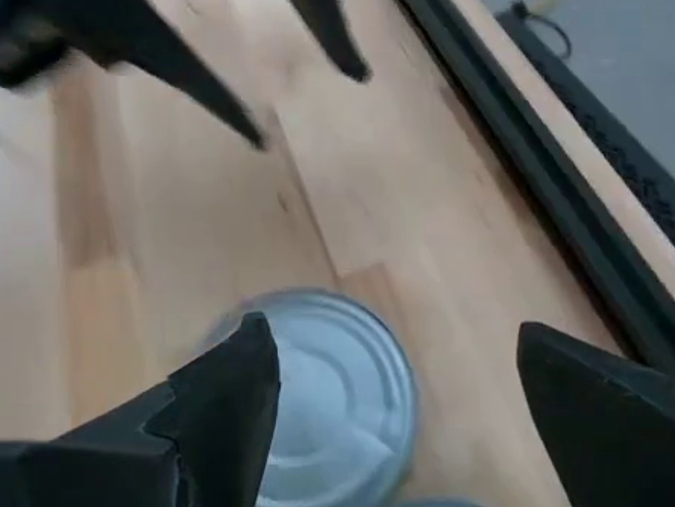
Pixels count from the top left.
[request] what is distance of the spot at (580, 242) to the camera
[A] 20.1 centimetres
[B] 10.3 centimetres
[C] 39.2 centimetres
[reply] [A] 20.1 centimetres
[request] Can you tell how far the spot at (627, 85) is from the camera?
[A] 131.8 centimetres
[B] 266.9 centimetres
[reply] [A] 131.8 centimetres
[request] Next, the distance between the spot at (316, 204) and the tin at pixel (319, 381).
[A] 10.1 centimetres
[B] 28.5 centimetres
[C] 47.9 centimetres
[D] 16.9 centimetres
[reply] [A] 10.1 centimetres
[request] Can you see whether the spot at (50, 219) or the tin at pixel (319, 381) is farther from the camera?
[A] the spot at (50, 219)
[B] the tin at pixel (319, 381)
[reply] [A] the spot at (50, 219)
